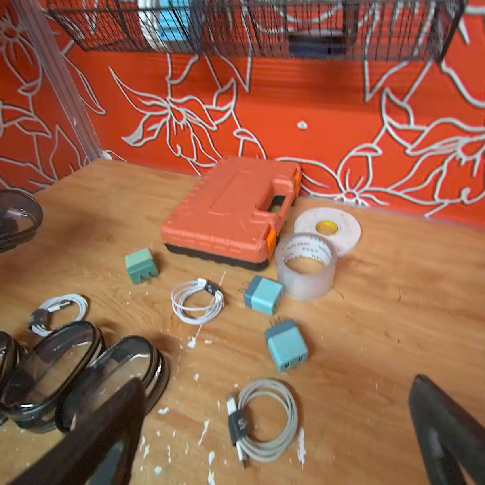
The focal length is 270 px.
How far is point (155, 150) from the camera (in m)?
0.735
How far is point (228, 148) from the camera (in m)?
0.657
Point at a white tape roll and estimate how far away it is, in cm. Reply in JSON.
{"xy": [332, 218], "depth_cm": 54.1}
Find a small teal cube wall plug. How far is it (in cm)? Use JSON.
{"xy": [140, 265], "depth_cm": 43.4}
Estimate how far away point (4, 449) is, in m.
0.280
